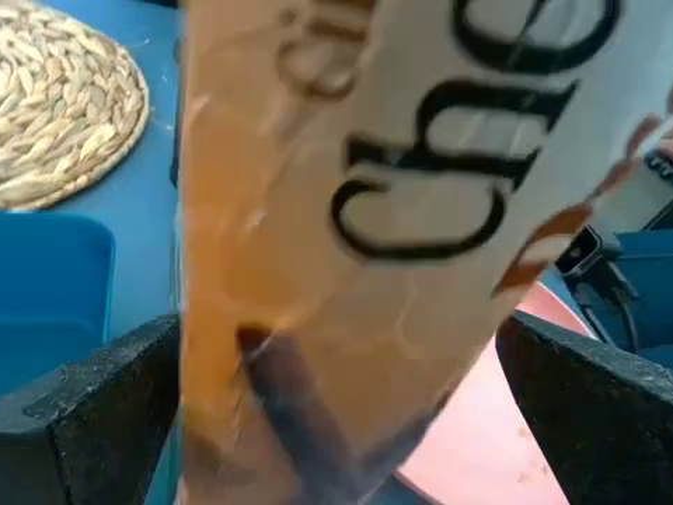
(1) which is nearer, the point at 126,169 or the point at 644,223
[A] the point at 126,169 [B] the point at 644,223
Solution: A
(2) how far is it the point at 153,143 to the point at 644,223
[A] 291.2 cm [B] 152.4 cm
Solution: A
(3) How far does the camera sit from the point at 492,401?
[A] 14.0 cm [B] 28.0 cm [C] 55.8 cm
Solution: B
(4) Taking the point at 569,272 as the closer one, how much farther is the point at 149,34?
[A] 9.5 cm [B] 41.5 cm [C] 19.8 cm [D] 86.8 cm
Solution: A
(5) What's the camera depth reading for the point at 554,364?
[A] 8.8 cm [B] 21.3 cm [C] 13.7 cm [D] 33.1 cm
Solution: A
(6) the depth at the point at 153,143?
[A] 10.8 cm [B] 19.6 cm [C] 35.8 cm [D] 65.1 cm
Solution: C
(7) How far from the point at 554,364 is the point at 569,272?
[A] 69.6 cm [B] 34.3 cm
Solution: B
